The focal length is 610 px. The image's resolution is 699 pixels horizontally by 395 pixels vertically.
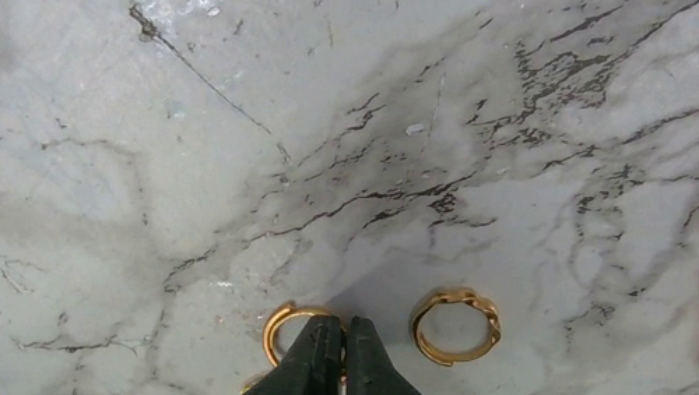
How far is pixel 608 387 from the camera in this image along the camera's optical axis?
5.76 inches

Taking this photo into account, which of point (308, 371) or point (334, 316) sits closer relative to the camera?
point (308, 371)

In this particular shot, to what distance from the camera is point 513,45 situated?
0.120m

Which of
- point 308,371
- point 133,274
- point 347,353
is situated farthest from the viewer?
point 133,274

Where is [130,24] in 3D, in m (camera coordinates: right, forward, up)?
(-0.044, 0.128, 0.035)

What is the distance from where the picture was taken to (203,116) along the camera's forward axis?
0.133 m

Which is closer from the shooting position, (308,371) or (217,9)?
(308,371)

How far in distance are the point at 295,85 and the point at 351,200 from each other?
0.090ft

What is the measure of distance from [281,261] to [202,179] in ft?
0.087

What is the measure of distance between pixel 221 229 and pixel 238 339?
3.1 cm

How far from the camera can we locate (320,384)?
99 mm

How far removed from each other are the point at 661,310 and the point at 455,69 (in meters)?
0.074

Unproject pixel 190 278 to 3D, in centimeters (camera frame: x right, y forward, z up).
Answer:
(-3.9, 14.9, -2.0)

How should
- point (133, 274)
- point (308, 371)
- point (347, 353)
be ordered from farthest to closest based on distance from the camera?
point (133, 274)
point (347, 353)
point (308, 371)

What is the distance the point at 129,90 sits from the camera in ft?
0.437

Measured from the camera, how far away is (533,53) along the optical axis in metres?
0.120

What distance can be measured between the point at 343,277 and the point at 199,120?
4.8 centimetres

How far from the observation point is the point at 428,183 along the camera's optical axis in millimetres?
132

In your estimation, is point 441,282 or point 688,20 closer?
point 688,20

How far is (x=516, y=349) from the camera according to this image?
0.146m

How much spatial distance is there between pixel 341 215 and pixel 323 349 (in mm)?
33

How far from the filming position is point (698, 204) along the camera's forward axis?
0.126m

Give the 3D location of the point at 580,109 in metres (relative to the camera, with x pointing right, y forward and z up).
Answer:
(0.047, 0.123, 0.018)
